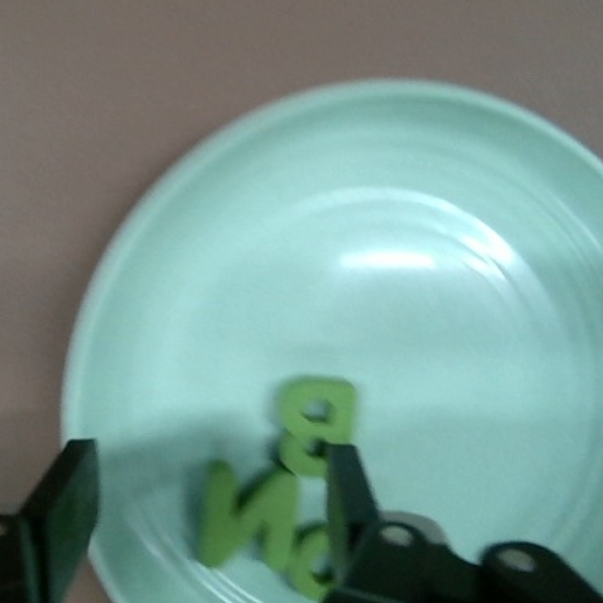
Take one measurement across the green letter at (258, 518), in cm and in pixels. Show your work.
Actual size ~ 2.7 cm
Endpoints: (204, 513), (293, 522)
Size in the image = sqrt((293 - 204)**2 + (522 - 513)**2) = 89 px
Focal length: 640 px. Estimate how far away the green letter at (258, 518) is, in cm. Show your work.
Distance = focal length * actual size / size in the image = 640 * 2.7 / 89 = 19.4 cm
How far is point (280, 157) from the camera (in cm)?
19.6
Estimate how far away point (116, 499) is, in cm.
18.7
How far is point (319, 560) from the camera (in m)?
0.195
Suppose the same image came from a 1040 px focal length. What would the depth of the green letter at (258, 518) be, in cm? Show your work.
Distance = focal length * actual size / size in the image = 1040 * 2.7 / 89 = 31.6 cm
